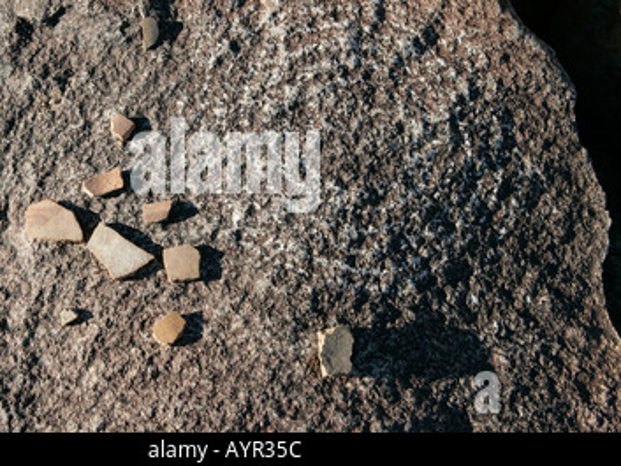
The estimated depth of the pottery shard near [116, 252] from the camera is 90.8 centimeters.
